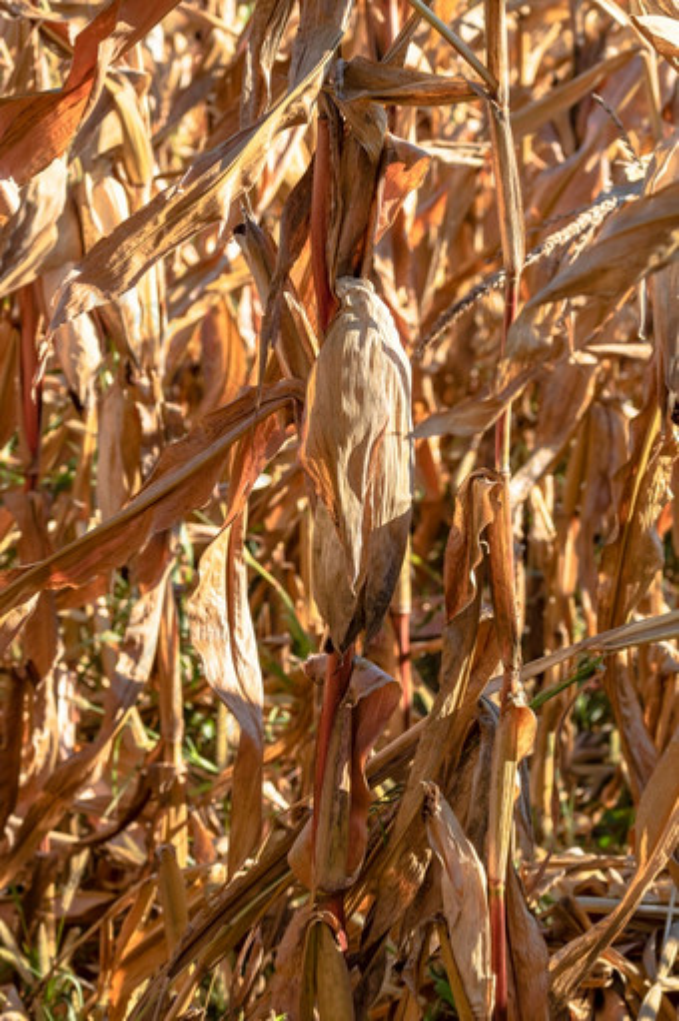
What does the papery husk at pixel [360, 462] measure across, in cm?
6.7 centimeters.
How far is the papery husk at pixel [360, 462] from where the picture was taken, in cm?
134.1 centimeters.
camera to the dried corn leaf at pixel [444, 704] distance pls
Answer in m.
1.432 meters.
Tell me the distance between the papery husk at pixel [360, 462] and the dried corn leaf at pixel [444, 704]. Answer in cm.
19.0 centimeters.
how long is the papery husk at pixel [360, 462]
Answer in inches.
8.8 inches.
